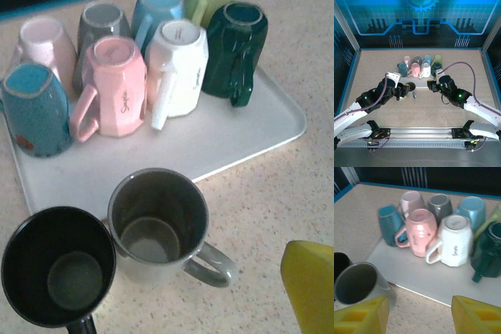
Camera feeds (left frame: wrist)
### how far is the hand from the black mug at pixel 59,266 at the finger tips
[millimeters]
Approximately 258 mm.

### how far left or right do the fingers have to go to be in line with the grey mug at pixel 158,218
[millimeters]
Right by 35 mm.

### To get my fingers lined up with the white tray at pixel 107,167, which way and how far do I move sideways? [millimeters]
Left by 25 mm.

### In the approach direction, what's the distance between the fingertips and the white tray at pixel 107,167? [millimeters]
Approximately 265 mm.

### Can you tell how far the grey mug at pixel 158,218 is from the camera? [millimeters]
Approximately 344 mm.

